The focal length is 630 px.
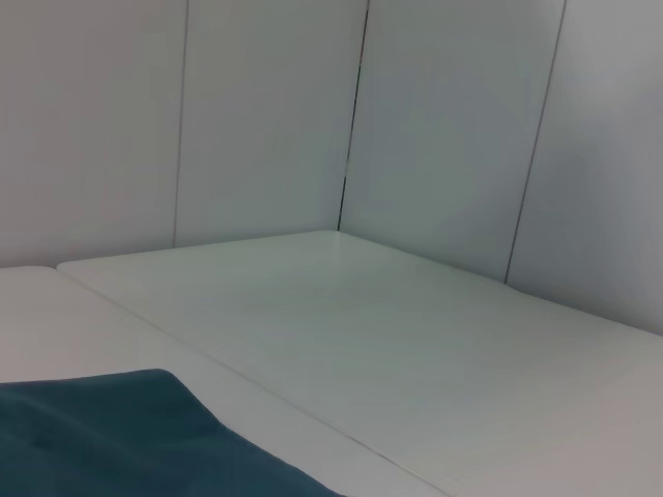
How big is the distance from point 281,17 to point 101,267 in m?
0.521

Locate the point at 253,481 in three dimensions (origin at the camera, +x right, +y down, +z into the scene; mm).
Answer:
(-61, 167, 457)

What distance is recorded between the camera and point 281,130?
1152 millimetres

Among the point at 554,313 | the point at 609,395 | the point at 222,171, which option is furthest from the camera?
the point at 222,171

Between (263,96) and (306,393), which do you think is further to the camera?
(263,96)

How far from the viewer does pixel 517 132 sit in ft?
3.388

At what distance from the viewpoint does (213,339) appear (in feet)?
2.309

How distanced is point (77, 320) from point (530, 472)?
0.498 metres

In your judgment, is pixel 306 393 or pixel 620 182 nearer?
pixel 306 393

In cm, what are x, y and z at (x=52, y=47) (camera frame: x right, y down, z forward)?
(-37.3, -26.7, 83.0)

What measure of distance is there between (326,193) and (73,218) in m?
0.519

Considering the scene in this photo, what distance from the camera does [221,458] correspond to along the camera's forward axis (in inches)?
18.94

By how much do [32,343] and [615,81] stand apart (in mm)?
838

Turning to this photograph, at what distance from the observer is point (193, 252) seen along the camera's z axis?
104.1 centimetres

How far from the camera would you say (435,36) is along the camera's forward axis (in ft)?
3.665

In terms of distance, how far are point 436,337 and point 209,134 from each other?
517 millimetres

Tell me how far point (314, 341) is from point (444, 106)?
57.3 centimetres

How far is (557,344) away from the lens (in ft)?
2.724

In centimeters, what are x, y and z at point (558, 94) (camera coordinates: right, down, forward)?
(34.3, -24.2, 98.1)

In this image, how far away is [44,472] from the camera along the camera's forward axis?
1.440ft

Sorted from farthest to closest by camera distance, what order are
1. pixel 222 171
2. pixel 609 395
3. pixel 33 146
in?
pixel 222 171, pixel 33 146, pixel 609 395

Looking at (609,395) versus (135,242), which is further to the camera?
(135,242)

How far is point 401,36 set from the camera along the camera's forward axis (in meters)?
1.165
